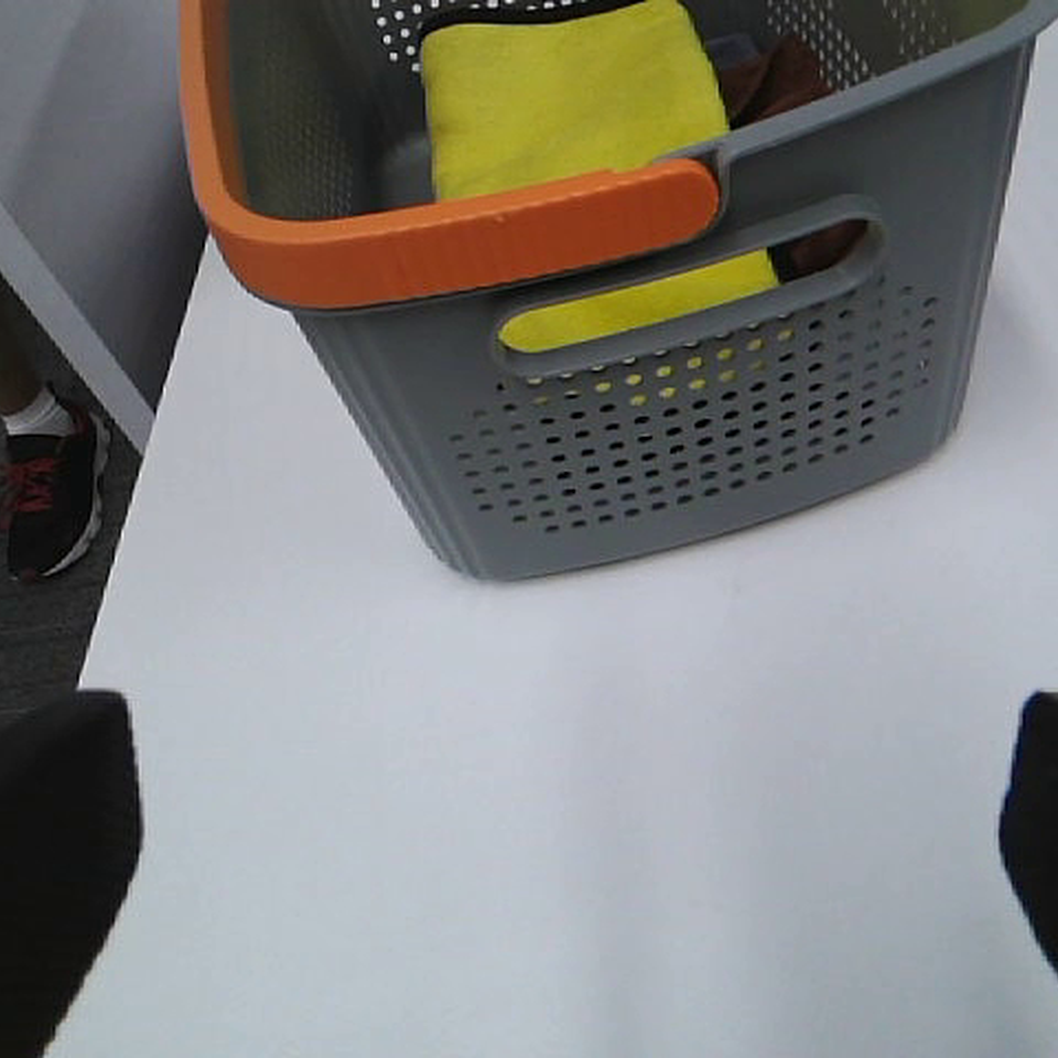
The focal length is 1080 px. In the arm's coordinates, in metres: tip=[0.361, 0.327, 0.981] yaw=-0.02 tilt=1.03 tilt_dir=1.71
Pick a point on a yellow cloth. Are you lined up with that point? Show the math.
Yellow cloth: at (571, 100)
Where the gripper would land if lowered straight down: below the picture
Gap right in the picture ≈ -0.043 m
Gap up in the picture ≈ 0.392 m
Picture right, in the arm's axes = (cos(yaw), sin(yaw)) = (cos(-0.02), sin(-0.02)) = (1.000, -0.020)
Picture up, in the arm's axes = (-sin(yaw), cos(yaw)) = (0.020, 1.000)
Move = gap right × picture right + gap up × picture up = -0.043 × (1.000, -0.020) + 0.392 × (0.020, 1.000) = (-0.035, 0.393) m
New position = tip + move = (0.361, 0.327) + (-0.035, 0.393) = (0.326, 0.720) m
Distance to move = √((-0.035)² + 0.393²) = 0.395 m
Lined up (within 0.02 m)? 0.395 ≥ 0.02, so no
